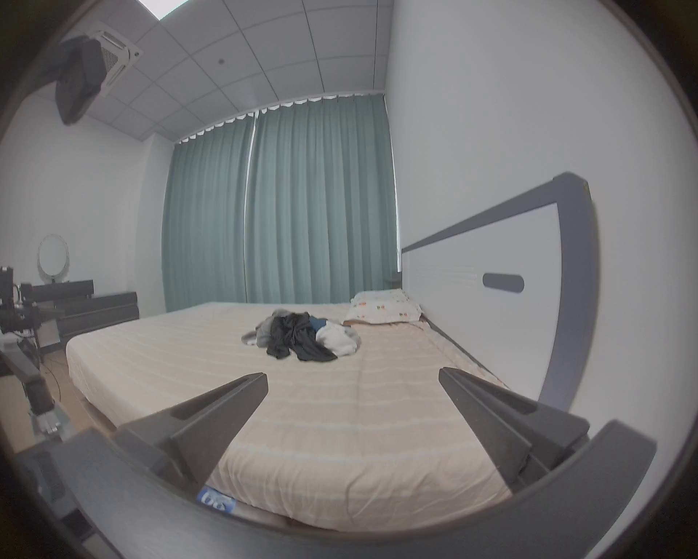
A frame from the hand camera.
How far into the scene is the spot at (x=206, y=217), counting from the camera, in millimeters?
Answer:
1994 millimeters.
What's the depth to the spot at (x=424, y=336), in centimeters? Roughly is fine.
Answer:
Estimated at 78 centimeters.
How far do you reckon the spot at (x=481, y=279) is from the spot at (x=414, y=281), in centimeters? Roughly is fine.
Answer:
About 69 centimeters apart.
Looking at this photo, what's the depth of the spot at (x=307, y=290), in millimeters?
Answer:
1981 millimeters from the camera.
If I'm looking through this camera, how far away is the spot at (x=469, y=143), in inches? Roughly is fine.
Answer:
Around 17 inches.
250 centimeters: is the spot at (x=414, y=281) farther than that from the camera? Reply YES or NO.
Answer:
NO
